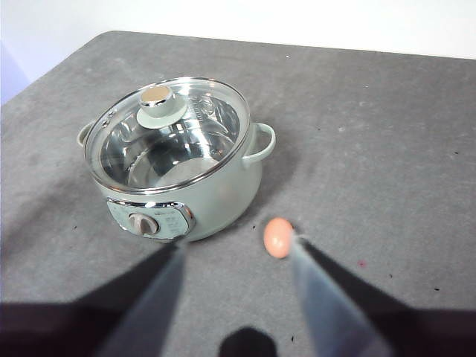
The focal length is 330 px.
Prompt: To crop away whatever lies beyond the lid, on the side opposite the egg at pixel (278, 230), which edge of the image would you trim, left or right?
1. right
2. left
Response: 2.

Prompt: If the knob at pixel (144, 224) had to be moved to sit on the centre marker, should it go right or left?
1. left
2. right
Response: 2.

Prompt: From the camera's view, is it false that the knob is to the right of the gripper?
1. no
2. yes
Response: 2.

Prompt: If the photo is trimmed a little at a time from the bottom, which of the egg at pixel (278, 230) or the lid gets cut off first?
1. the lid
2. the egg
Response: 2.

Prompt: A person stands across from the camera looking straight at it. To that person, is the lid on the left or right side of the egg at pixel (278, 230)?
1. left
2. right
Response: 2.

